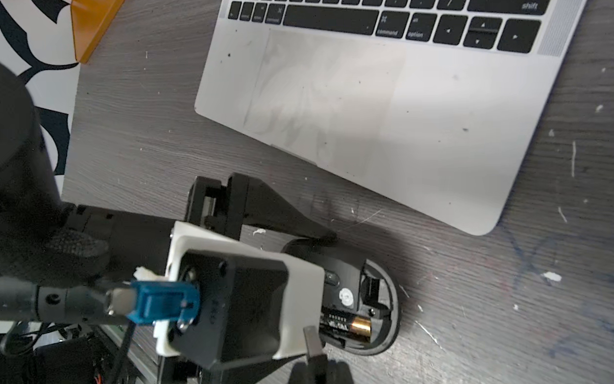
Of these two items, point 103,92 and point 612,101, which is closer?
point 612,101

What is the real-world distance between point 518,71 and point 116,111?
19.82 inches

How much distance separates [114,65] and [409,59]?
0.471 m

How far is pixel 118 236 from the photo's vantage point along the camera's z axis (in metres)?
0.168

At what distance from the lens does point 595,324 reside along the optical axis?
148 millimetres

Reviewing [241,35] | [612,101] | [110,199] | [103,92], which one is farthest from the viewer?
[103,92]

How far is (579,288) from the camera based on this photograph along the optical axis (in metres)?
0.152

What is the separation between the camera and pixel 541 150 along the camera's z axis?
165 mm

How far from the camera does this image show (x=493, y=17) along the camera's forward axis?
179 millimetres

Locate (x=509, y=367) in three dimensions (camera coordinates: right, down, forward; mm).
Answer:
(108, 87, 168)

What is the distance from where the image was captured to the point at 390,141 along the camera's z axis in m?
0.214

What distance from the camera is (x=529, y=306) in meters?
0.164

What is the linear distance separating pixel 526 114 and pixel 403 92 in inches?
2.87

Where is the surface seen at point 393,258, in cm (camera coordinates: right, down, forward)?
(5.7, 4.1, 21.3)

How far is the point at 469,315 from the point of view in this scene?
7.18 inches

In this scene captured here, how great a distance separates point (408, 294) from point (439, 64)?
0.135 meters

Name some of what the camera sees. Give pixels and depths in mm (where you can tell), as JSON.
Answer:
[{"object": "mouse", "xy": [375, 296], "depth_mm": 189}, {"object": "receiver", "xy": [312, 343]}, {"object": "laptop", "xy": [382, 108], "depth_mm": 220}]

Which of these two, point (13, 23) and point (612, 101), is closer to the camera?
point (612, 101)
